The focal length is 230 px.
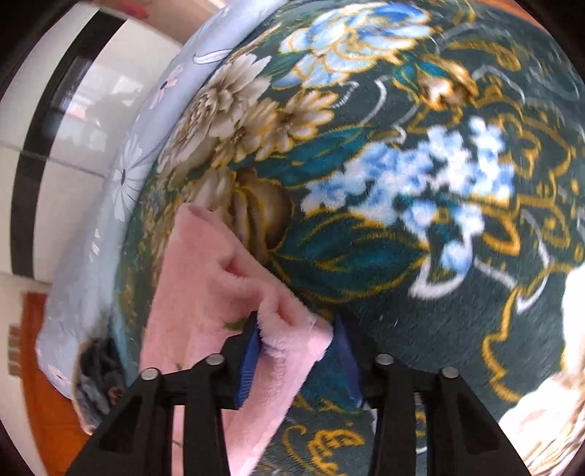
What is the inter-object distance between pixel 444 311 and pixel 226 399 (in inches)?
4.14

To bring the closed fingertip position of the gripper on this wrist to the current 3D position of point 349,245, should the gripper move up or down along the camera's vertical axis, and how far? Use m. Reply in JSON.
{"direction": "up", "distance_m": 0.042}

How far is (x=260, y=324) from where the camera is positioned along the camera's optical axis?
0.103 meters

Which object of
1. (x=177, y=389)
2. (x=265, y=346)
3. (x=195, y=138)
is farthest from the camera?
(x=195, y=138)

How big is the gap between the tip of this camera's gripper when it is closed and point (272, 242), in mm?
55

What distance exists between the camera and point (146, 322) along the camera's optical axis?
27.1cm

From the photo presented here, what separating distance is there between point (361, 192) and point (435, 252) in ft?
0.182

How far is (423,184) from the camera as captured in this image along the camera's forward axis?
10.7 centimetres

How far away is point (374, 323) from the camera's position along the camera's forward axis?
0.112 m

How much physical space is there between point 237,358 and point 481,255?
0.124m

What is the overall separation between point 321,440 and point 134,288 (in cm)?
36.6

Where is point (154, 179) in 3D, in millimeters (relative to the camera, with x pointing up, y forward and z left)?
(132, 324, 246)

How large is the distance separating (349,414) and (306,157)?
17.2 cm

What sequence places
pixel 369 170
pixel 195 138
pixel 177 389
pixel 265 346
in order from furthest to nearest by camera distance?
pixel 195 138, pixel 369 170, pixel 265 346, pixel 177 389

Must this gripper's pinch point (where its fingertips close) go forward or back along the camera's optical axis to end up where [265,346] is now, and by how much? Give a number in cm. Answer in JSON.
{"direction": "back", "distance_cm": 2.7}

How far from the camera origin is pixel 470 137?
0.299 ft

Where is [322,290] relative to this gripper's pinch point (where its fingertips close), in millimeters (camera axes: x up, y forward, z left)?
(15, 3, -15)

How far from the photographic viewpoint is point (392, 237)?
0.376 feet

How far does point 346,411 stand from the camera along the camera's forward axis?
4.20 inches

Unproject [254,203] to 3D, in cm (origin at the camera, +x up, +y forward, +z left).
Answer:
(4.0, 17.3, 3.2)

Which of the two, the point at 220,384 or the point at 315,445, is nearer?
the point at 220,384

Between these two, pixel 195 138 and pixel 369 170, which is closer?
pixel 369 170

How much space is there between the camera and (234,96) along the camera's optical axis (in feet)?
0.742

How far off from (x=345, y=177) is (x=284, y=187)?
47 millimetres

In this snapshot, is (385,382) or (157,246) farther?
(157,246)

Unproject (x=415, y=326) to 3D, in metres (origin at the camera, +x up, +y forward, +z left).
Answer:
(-0.037, 0.100, -0.062)

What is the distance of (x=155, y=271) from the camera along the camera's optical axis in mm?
263
